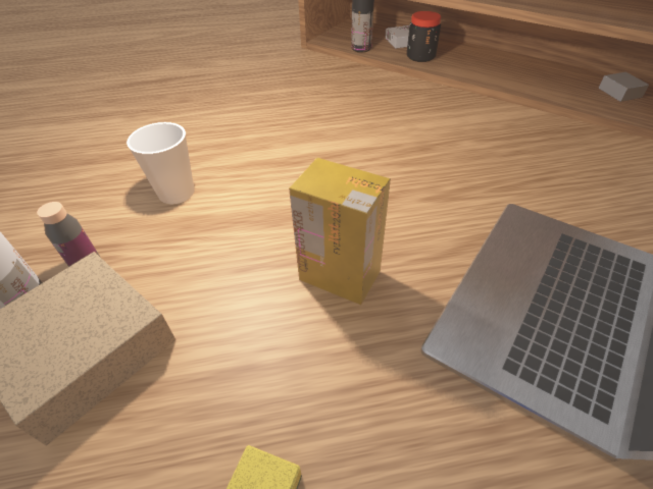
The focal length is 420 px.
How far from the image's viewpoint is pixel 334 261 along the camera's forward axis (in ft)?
1.704

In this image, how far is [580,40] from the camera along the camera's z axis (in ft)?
3.160

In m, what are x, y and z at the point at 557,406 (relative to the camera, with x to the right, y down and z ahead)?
(0.248, 0.174, 0.446)

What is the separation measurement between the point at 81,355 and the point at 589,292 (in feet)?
2.036

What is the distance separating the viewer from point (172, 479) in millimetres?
417

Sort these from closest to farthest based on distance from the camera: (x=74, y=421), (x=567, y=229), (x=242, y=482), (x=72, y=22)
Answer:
(x=242, y=482), (x=74, y=421), (x=567, y=229), (x=72, y=22)

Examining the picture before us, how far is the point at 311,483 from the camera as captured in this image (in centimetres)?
41.2

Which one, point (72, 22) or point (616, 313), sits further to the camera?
point (72, 22)

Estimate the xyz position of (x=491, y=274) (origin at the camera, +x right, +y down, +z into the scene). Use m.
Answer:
(0.227, 0.041, 0.573)

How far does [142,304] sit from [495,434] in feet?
1.380

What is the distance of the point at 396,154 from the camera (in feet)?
2.607

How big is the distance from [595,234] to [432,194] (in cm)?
24.9

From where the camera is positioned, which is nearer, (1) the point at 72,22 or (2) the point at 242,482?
(2) the point at 242,482

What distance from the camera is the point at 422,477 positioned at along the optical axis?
41.3cm

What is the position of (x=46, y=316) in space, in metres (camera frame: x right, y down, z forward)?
(-0.326, 0.084, 0.484)

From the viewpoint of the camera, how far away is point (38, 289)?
1.679 feet

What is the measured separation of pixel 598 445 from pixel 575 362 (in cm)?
9.2

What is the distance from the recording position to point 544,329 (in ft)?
1.675

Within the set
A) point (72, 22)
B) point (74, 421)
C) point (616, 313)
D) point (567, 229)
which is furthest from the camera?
point (72, 22)

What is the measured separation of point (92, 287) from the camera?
1.680 ft

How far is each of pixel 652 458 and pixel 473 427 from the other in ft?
0.510

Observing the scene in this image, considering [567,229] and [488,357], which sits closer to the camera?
[488,357]

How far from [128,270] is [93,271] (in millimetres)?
78
